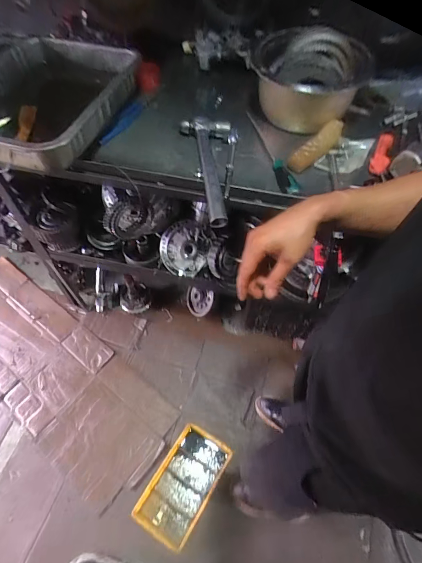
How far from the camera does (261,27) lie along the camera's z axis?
0.96 metres

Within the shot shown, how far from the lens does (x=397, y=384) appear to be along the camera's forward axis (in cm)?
30.6

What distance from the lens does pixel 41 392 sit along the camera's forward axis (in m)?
1.37

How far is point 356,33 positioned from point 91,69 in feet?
2.57

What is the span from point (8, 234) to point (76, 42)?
2.256 ft

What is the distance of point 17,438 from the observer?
1303mm

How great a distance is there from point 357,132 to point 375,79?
0.471ft

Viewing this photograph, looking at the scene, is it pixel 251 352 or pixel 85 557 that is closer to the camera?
pixel 85 557

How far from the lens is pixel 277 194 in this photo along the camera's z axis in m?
0.79

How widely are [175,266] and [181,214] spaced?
17.2cm

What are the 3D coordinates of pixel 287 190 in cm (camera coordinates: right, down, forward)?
(17.7, -21.0, 79.0)

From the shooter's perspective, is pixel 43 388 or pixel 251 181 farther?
pixel 43 388

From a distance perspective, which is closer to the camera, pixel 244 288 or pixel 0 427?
pixel 244 288

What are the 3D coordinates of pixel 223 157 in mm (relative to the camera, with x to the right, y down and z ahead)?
(33, -327, 897)

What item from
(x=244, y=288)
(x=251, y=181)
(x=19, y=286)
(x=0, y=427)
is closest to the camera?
(x=244, y=288)

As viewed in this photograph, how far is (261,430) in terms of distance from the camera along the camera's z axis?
1347mm

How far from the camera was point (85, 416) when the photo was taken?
1.33m

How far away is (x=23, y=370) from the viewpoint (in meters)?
1.42

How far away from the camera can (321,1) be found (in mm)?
893

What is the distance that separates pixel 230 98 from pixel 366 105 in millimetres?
395

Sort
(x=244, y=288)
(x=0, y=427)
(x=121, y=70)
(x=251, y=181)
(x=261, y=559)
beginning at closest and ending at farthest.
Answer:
(x=244, y=288), (x=251, y=181), (x=121, y=70), (x=261, y=559), (x=0, y=427)

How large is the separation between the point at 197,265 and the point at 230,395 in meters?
0.60

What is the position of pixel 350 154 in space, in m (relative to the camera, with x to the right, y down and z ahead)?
(0.361, -0.328, 0.884)
